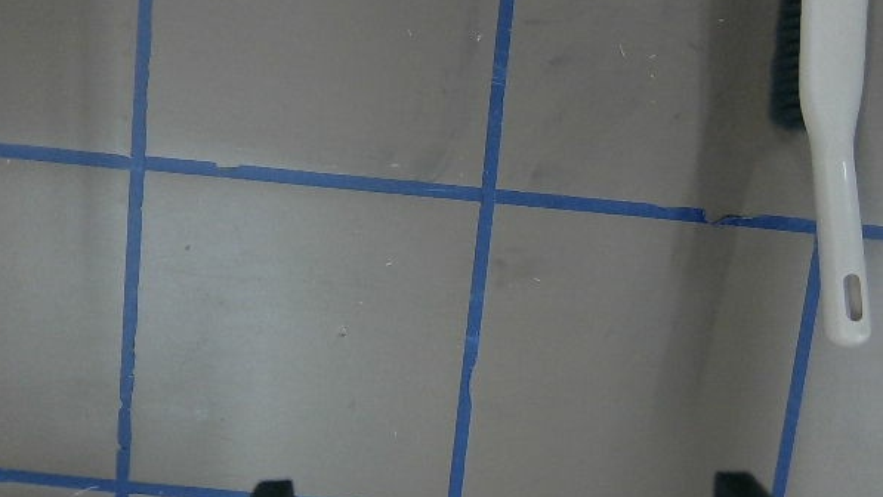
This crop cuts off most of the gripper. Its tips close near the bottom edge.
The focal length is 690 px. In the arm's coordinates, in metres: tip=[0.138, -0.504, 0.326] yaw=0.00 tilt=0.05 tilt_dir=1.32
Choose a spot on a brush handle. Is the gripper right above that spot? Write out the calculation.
Brush handle: at (845, 287)
Going straight down, the gripper lands at: (463, 301)
Gap right in the picture: about 0.223 m
Gap up in the picture: about 0.014 m
Picture right, in the arm's axes = (cos(yaw), sin(yaw)) = (cos(0.00), sin(0.00)) = (1.000, 0.000)
Picture up, in the arm's axes = (-sin(yaw), cos(yaw)) = (0.000, 1.000)
Move = gap right * picture right + gap up * picture up = 0.223 * (1.000, 0.000) + 0.014 * (0.000, 1.000) = (0.223, 0.014) m
Target = tip + move = (0.138, -0.504) + (0.223, 0.014) = (0.361, -0.490) m
Length of the move = sqrt(0.223^2 + 0.014^2) = 0.223 m
Lined up (within 0.02 m)? 0.223 >= 0.02, so no
